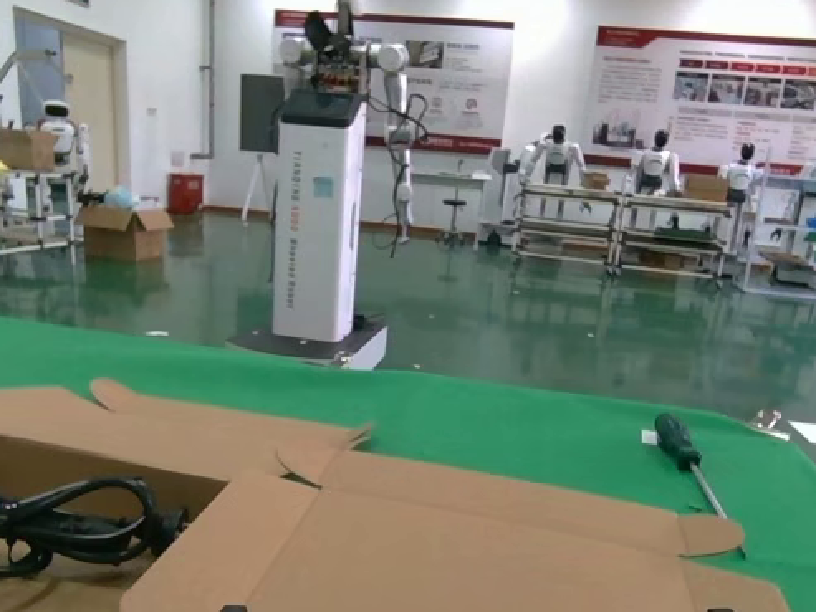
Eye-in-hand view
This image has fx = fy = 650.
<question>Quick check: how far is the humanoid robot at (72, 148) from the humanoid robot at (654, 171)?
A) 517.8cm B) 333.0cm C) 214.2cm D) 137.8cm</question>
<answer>A</answer>
